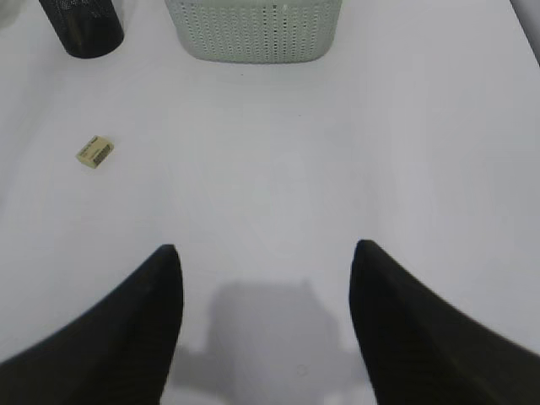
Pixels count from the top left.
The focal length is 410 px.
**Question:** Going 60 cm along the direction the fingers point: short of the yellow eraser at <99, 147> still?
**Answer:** nope

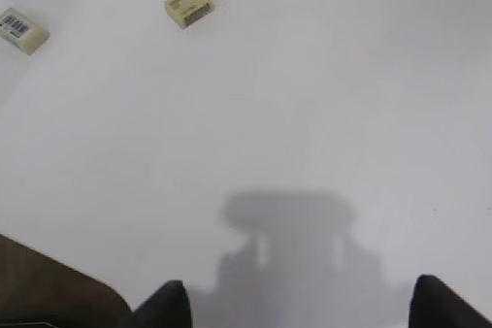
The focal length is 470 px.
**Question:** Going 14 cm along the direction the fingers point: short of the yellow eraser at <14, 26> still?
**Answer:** yep

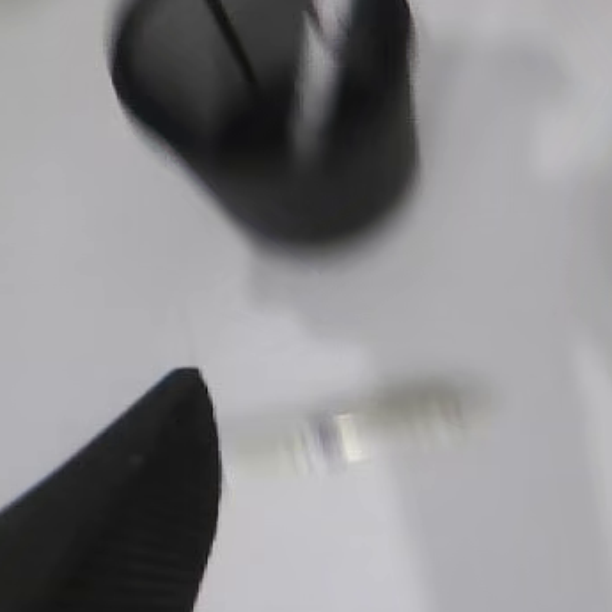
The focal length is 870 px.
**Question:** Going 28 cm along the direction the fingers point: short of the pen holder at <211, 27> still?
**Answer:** nope

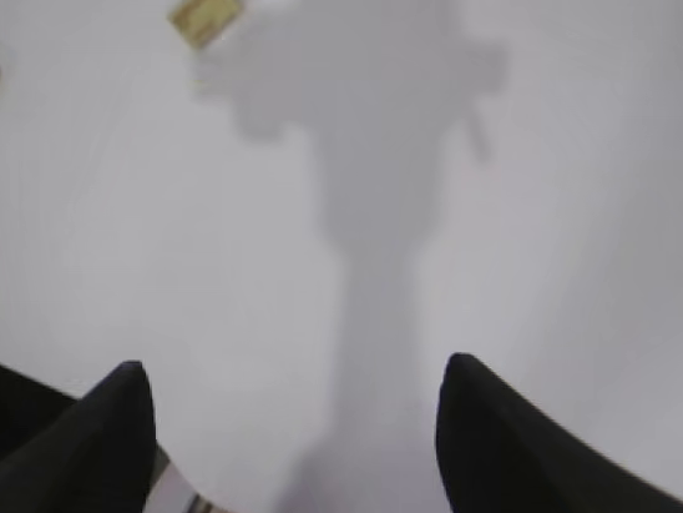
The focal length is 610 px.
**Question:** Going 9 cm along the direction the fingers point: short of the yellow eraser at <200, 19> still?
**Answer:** yep

